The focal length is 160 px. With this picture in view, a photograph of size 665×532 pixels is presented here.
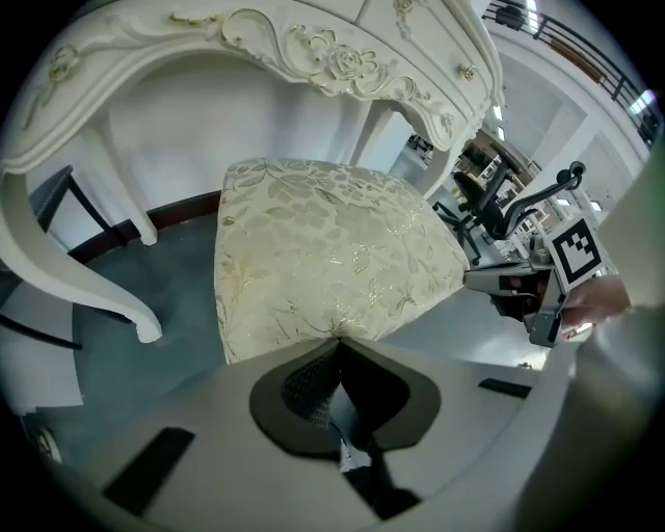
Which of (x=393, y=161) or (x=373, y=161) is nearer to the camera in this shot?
(x=373, y=161)

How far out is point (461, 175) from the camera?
0.822 meters

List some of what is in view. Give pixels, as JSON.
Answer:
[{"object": "white carved dressing table", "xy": [312, 52]}]

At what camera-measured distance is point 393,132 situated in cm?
68.0

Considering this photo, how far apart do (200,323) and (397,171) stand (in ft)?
6.985

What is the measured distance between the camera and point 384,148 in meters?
0.764

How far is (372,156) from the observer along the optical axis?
0.780m

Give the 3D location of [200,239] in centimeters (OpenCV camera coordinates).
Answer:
(-51.1, -9.2, 48.2)

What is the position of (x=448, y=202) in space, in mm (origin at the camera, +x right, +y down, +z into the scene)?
(1481, -812, 1720)

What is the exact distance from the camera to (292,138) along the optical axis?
507 mm

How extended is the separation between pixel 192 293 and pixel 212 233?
0.246 metres

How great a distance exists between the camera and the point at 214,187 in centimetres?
48.1

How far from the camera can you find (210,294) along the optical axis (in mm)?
415

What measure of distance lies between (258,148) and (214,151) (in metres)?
0.156

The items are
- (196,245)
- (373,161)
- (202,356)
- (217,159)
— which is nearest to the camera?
(202,356)

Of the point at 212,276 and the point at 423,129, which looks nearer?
the point at 423,129

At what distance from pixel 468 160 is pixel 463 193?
6.012m

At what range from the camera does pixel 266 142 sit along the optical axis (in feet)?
1.526
